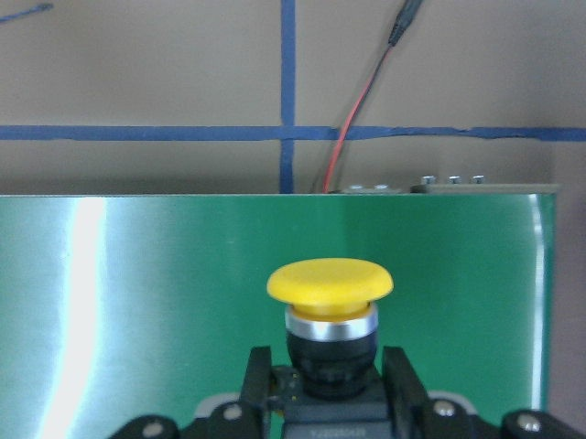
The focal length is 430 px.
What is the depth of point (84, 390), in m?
0.235
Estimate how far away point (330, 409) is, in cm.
11.6
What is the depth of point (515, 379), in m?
0.242
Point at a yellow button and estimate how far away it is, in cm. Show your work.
Location: (330, 288)
Opposite edges: (267, 289), (391, 289)
Apparent size = 391 - 267 = 124 px
Physical size ~ 4.3 cm
Depth = focal length * physical size / apparent size = 430 * 4.3 / 124 = 14.9 cm
